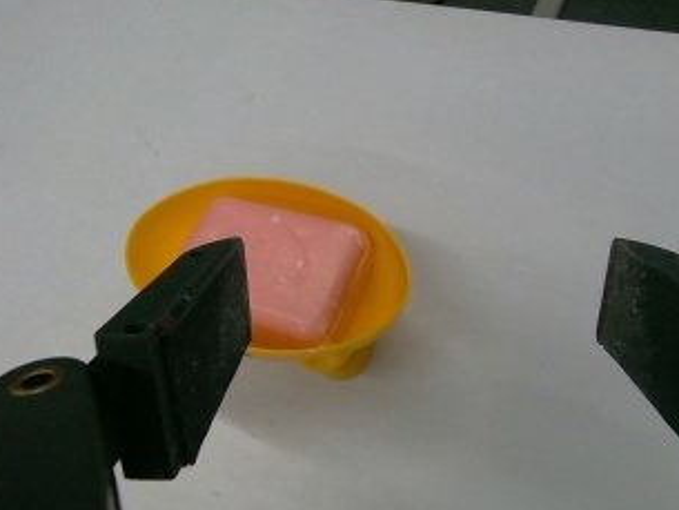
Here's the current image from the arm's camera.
The real-world distance between the pink soap at (279, 268) and the orange dish at (386, 277) is approximately 0.043 m.
The distance from the camera to the pink soap at (279, 268) is 0.197 m.
Relative to the camera, the orange dish at (386, 277) sits at a depth of 0.197 m.
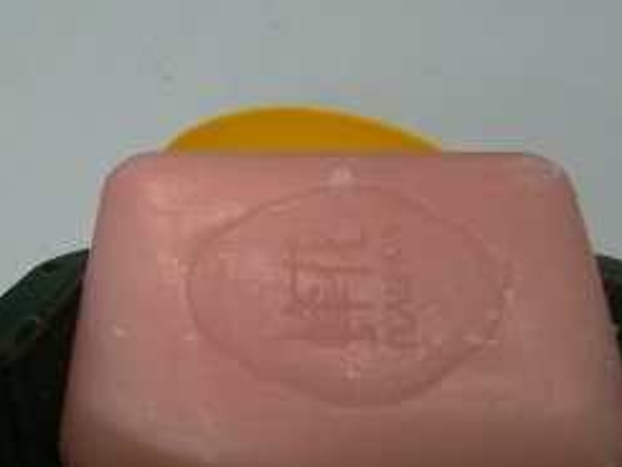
The real-world distance between the spot at (178, 26) and the pink rectangular soap bar at (349, 336) is approximately 0.299 m.
The distance from the camera to the spot at (542, 52) is 0.278 m.
Relative to the camera, the pink rectangular soap bar at (349, 336) sits at a depth of 0.074 m.
